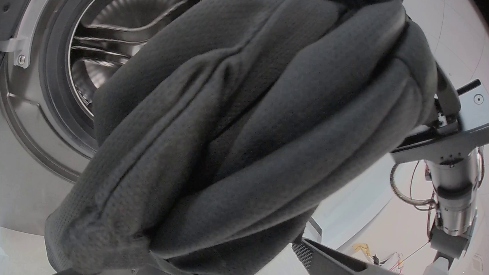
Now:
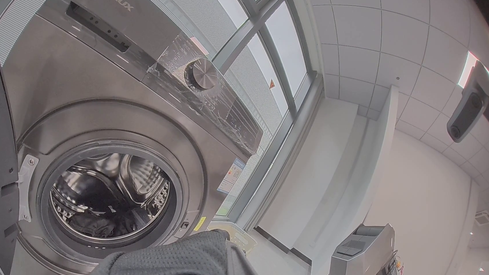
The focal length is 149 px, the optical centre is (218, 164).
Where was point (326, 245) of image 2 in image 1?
[340, 218]
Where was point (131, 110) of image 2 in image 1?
out of view
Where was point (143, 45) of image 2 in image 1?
out of view
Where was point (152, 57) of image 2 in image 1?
out of view
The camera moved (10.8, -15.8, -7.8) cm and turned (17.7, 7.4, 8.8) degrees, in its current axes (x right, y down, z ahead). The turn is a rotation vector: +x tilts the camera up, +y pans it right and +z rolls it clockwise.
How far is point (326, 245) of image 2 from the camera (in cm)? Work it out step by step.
Match in image 1: (340, 218)
Lens distortion: too large to triangulate
Estimated depth ≈ 190.5 cm
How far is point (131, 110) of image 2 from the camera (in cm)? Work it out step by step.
Match in image 1: out of view, so can't triangulate
Estimated depth ≈ 21.7 cm
